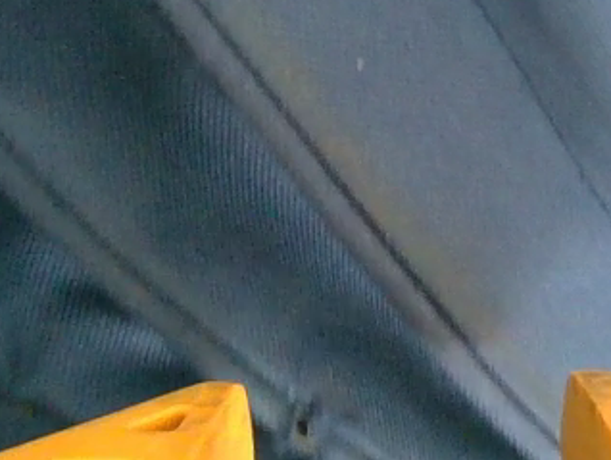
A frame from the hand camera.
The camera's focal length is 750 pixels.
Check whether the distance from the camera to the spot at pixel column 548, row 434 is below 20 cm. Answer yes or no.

Yes

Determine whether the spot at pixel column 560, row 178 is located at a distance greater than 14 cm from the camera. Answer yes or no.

No

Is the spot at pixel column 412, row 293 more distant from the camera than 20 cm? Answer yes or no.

No

